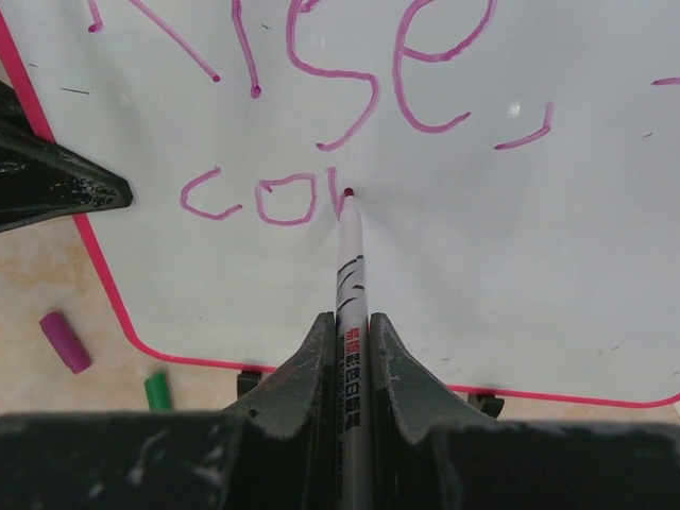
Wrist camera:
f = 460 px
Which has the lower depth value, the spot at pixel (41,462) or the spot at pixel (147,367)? spot at pixel (41,462)
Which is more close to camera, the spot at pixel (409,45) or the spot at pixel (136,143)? spot at pixel (409,45)
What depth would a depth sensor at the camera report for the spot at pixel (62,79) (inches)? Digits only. 6.3
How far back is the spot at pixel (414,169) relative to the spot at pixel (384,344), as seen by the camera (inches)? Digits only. 2.6
